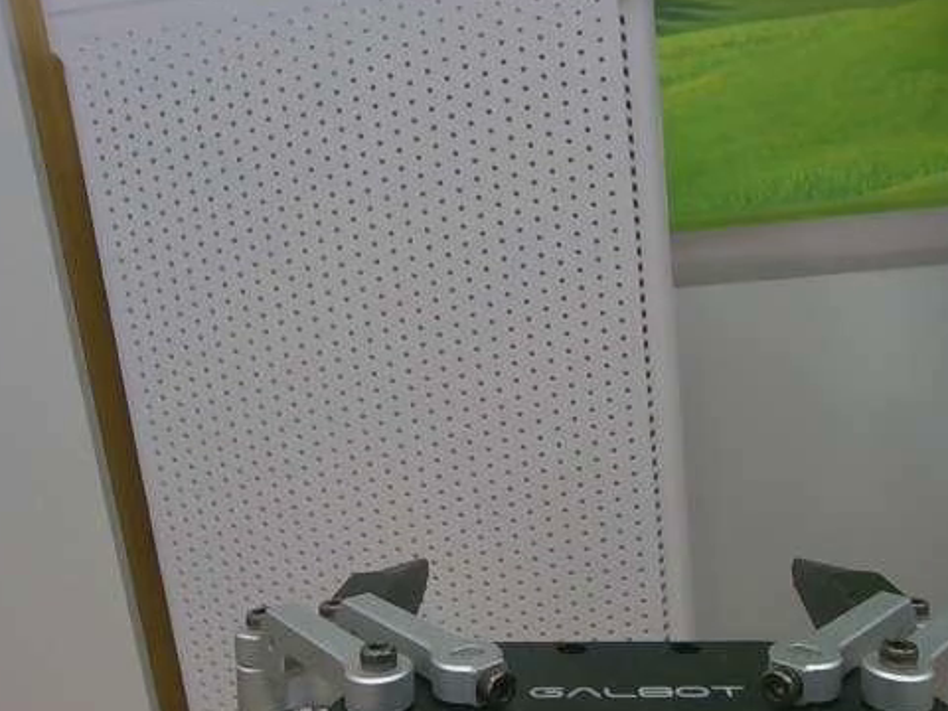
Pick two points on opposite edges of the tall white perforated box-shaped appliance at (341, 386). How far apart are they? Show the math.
True size ≈ 53.4 cm
Endpoints: (133, 418), (670, 337)
Size in the image = √((670 − 133)² + (418 − 337)²) = 543 px
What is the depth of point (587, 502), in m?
0.73
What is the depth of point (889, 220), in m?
1.14
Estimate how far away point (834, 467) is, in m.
1.23
